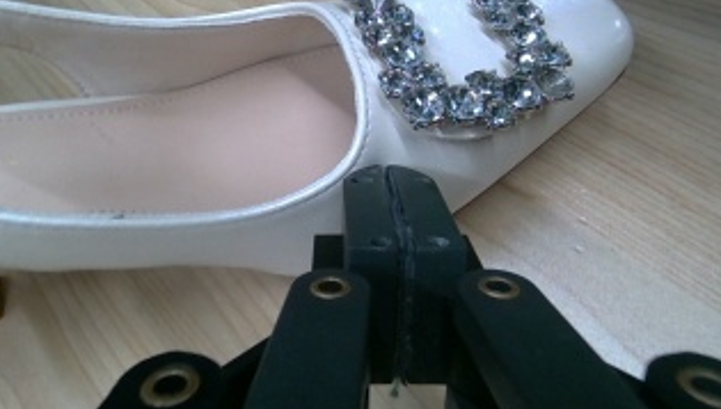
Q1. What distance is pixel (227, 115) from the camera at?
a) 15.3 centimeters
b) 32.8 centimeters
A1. a)

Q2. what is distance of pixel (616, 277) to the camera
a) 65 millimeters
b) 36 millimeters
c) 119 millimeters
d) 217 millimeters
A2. c)

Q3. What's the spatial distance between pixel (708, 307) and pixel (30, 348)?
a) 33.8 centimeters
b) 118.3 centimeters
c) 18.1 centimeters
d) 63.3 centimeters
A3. c)

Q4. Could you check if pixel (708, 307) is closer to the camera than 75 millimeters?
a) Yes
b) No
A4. b)

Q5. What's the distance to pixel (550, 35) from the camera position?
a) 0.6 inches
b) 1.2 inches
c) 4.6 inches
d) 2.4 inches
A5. c)

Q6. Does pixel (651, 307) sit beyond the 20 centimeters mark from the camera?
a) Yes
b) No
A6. b)

